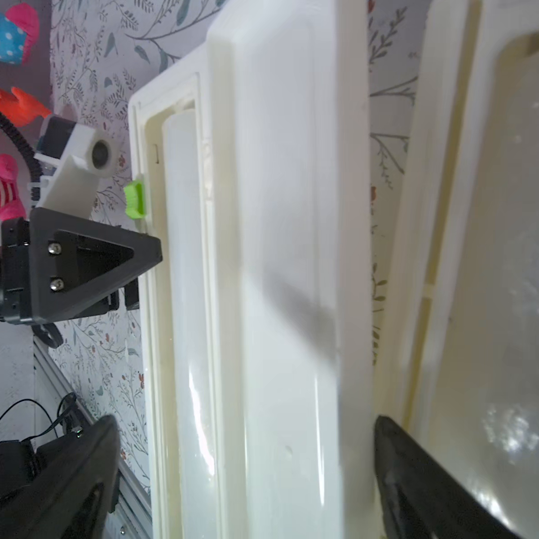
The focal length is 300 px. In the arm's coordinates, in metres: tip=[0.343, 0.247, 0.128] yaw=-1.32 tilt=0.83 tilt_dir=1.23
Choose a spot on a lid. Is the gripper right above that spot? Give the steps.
Lid: at (250, 122)
Where the gripper would land: (305, 396)
Offset right in the image ~ -0.026 m
Offset up in the image ~ 0.106 m
Image right, in the arm's axes = (cos(yaw), sin(yaw)) = (cos(-1.32), sin(-1.32)) = (0.248, -0.969)
Image up, in the arm's axes = (-sin(yaw), cos(yaw)) = (0.969, 0.248)
Move = offset right * image right + offset up * image up = -0.026 * (0.248, -0.969) + 0.106 * (0.969, 0.248) = (0.096, 0.051) m
Target = tip + move = (0.343, 0.247) + (0.096, 0.051) = (0.439, 0.298) m
Distance to move = sqrt(0.096**2 + 0.051**2) = 0.109 m
Lined up (within 0.02 m)? 0.109 >= 0.02, so no
